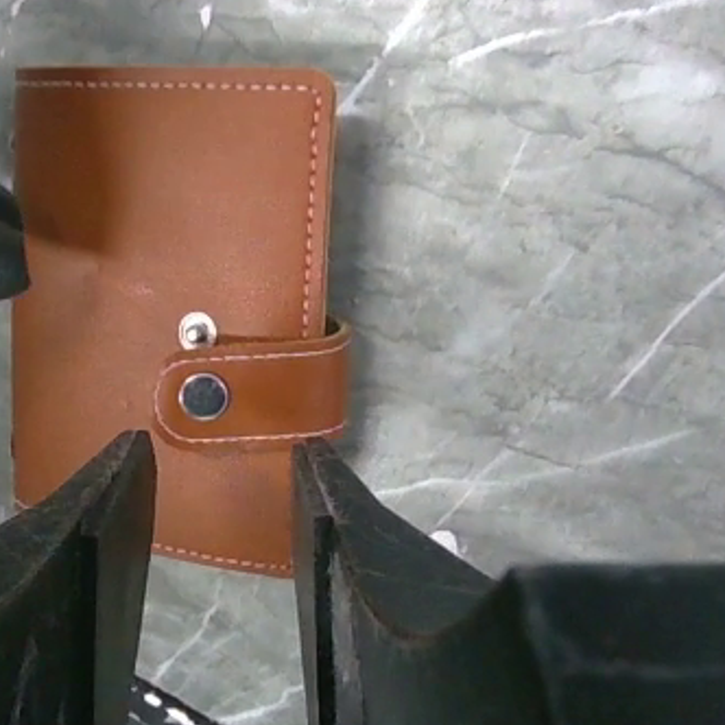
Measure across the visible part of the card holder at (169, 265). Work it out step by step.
Real span ≈ 10.2 cm
Opposite edges: (180, 68), (180, 557)
Span in pixels = 557 − 68 = 489 px
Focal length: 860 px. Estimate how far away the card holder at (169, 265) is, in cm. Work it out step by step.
Distance from the camera = focal length × real span / span in pixels = 860 × 10.2 / 489 = 17.9 cm
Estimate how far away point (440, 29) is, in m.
0.17
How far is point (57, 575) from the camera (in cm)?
8.6
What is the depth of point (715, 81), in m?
0.15
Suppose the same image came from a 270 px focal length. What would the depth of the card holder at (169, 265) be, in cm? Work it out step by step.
Distance from the camera = focal length × real span / span in pixels = 270 × 10.2 / 489 = 5.6 cm
